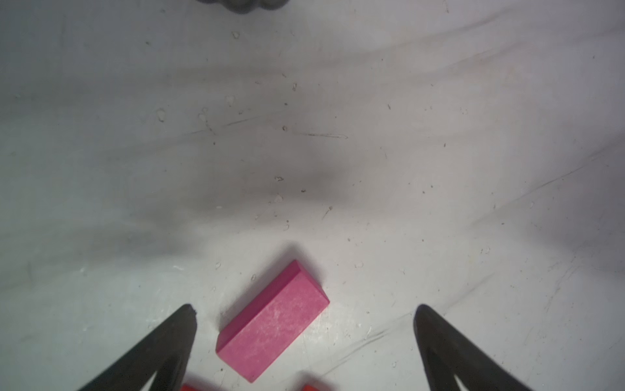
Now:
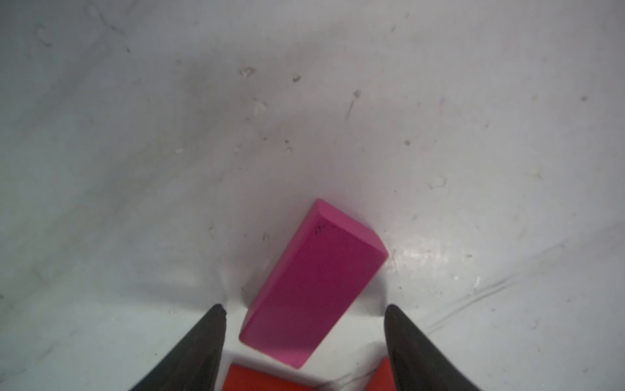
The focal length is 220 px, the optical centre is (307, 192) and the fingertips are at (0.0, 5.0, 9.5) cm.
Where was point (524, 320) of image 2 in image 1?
[390, 361]
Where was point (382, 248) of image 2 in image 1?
[326, 297]
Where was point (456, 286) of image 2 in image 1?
[358, 332]
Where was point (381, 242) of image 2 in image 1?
[325, 294]
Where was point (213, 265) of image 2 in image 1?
[207, 291]
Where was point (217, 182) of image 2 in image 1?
[235, 233]
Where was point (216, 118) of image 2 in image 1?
[251, 196]
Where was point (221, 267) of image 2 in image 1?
[212, 294]
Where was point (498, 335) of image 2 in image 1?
[376, 370]
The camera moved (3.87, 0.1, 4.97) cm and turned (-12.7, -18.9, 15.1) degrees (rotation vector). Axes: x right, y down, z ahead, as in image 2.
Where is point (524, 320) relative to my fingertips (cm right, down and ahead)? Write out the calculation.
In image 1: (390, 361)
Lens distortion: small, but non-square pixels can throw off triangulation
Depth ≈ 9.9 cm
Right of the camera ≈ 9.8 cm
Down from the camera ≈ 5.4 cm
From the fingertips = (right, down, depth) - fingertips = (9.8, 5.4, 9.9) - (0.0, 5.0, 9.5) = (9.8, 0.4, 0.4) cm
If I closed now, would that point be between the fingertips? no
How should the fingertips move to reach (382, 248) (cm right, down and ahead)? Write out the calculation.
In image 1: (326, 297)
Lens distortion: small
Corrected for the turn = (326, 297) rotated by (12.7, 18.9, -15.1) degrees = (421, 231)
Parallax in x = 421 - 382 = 39 px
Pixels from centre = 421 - 307 = 114 px
Depth = (focal length · move right - pixels from centre · move ahead) / parallax = (220 · 3.87 - 114 · 4.97) / 39 = (851.4 - 566.58) / 39 = 284.82 / 39 = 7.3 cm
Right of the camera ≈ 2.5 cm
Down from the camera ≈ 1.7 cm
From the fingertips = (right, down, depth) - fingertips = (2.5, 1.7, 7.3) - (0.0, 5.0, 9.5) = (2.5, -3.3, -2.2) cm
If I closed now, would that point be between the fingertips? no
